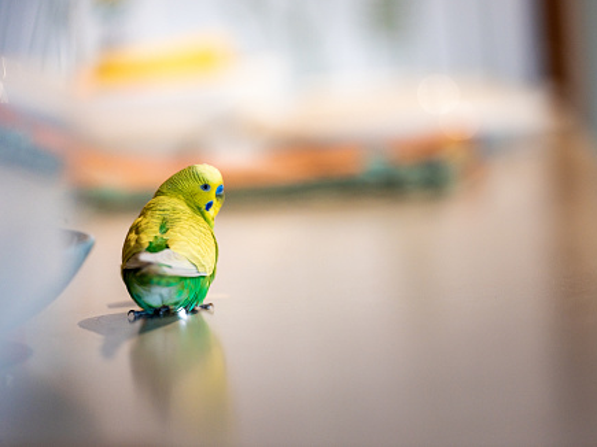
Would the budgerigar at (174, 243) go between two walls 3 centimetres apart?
No
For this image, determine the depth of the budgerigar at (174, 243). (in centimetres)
About 76.5 centimetres
